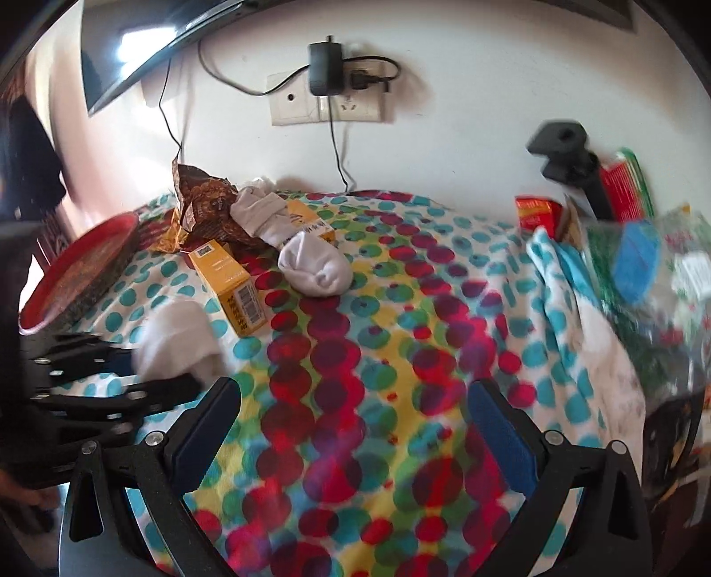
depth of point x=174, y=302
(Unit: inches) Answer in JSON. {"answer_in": 5.7}
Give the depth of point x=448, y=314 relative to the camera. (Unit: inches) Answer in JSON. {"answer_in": 8.4}
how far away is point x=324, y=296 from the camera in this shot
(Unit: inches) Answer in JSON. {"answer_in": 8.5}
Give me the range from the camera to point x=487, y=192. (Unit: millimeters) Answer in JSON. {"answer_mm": 311}
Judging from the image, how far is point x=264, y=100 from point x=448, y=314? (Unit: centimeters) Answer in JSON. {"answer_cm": 38.8}
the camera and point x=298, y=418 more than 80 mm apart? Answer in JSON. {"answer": true}
